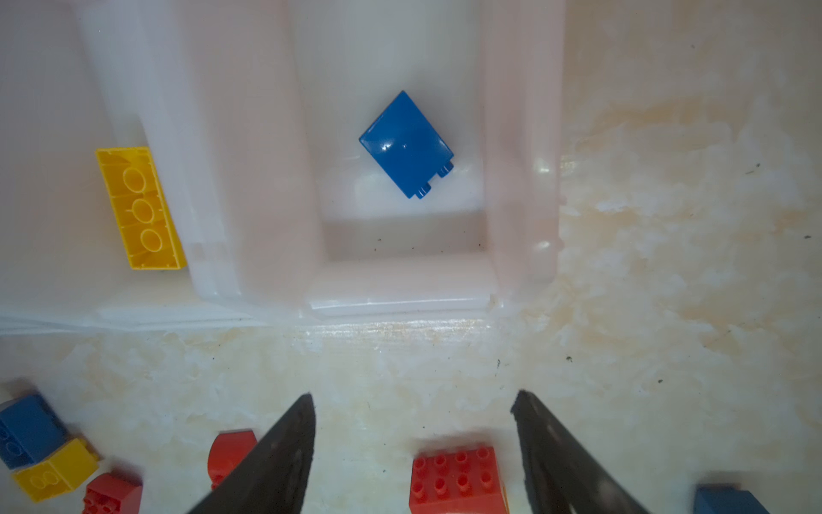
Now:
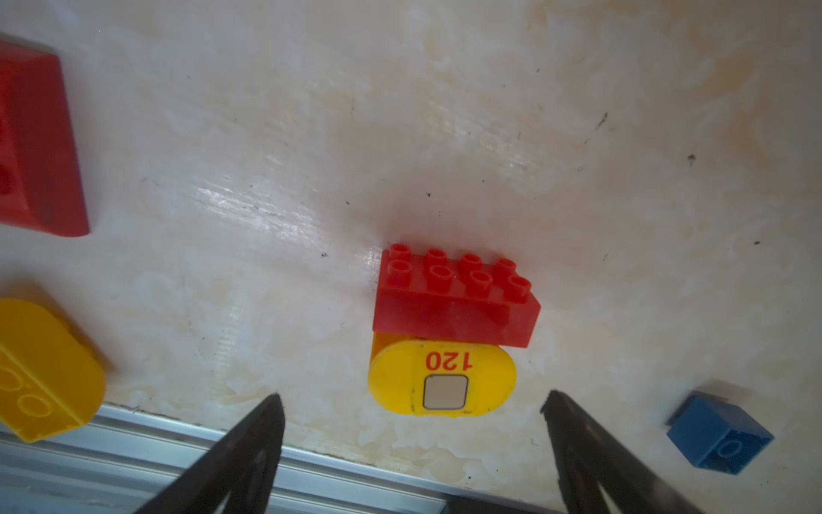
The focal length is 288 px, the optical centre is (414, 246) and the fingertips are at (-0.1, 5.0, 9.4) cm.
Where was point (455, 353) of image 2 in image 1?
out of view
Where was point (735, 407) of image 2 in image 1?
[745, 492]
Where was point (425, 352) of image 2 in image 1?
out of view
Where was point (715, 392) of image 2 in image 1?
[721, 480]
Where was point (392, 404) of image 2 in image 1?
out of view
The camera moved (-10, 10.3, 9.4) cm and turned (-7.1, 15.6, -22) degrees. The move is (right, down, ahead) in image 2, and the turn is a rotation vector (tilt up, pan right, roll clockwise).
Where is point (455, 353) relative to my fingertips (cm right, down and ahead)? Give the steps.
Same point in image 1: out of view, so can't triangulate
Depth ≈ 11.9 cm
Right of the camera ≈ 1.7 cm
Down from the camera ≈ 4.1 cm
From the fingertips = (right, down, depth) - fingertips = (1.7, 4.1, 11.9) - (-0.1, 5.0, 9.4) = (1.8, -0.9, 2.5) cm
Would closing now pinch that exact spot? no
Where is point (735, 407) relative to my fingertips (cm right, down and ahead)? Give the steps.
Same point in image 1: (745, 492)
Lens distortion: small
Without the rotation = (745, 492) rotated by (7.1, -15.6, 22) degrees = (512, 465)
Parallax in x = 512 - 735 = -223 px
Pixels from centre = 512 - 414 = 98 px
Depth = (focal length · move right - pixels from centre · move ahead) / parallax = (288 · (-10) - 98 · 9.4) / (-223) = (-2880 - 921.2) / (-223) = -3801.2 / (-223) = 17.0 cm
Right of the camera ≈ 19.0 cm
Down from the camera ≈ 8.9 cm
From the fingertips = (right, down, depth) - fingertips = (19.0, 8.9, 17.0) - (-0.1, 5.0, 9.4) = (19.1, 3.9, 7.6) cm
Would closing now pinch that exact spot? no
